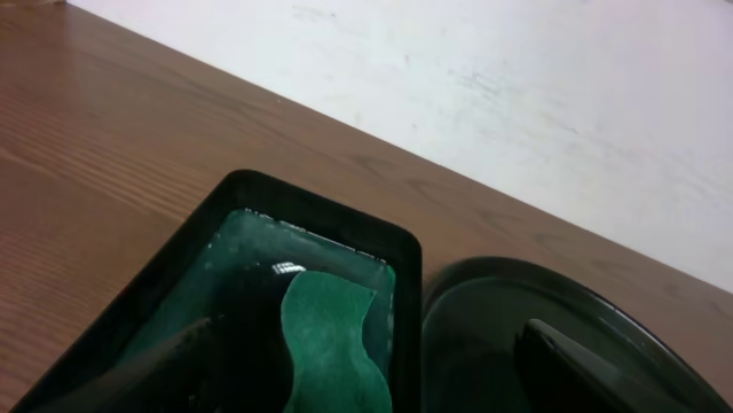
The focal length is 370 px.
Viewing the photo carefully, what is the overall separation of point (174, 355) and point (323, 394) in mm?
159

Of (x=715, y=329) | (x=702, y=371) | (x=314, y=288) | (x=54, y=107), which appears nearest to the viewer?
(x=314, y=288)

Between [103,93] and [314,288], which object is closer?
[314,288]

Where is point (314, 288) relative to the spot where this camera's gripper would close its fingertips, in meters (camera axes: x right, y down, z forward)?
(-0.039, 0.025, 0.175)

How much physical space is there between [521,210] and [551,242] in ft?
0.23

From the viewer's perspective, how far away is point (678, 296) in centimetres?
56.3

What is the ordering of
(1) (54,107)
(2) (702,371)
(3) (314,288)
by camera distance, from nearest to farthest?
(3) (314,288), (1) (54,107), (2) (702,371)

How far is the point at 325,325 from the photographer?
0.825 ft

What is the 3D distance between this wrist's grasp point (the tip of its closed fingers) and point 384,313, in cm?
23.0

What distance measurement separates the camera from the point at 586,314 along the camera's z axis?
1.393 ft

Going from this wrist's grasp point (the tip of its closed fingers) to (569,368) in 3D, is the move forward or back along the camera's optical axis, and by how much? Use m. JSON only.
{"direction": "back", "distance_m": 0.022}

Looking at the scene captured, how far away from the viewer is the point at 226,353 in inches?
9.42

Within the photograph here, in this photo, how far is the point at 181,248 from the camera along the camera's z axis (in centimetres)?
26.2

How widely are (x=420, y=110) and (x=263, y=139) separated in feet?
0.79

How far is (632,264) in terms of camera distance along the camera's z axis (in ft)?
1.95

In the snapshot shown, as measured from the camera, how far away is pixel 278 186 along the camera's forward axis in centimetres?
33.9

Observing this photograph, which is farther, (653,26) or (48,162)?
(653,26)

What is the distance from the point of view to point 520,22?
489mm

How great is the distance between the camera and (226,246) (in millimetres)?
308

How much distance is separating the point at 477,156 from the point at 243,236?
402mm

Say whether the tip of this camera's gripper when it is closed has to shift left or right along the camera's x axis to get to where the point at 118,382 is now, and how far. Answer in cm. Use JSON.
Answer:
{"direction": "left", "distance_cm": 4.1}

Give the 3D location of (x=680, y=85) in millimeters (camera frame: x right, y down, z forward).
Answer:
(425, -166, 502)

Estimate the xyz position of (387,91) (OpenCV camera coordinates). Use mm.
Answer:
(27, -174, 559)

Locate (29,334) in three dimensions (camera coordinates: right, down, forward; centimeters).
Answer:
(-19.4, 7.2, 21.0)

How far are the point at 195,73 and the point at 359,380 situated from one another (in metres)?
0.50

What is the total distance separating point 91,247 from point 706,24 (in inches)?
27.81

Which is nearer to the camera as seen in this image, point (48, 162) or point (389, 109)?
point (48, 162)
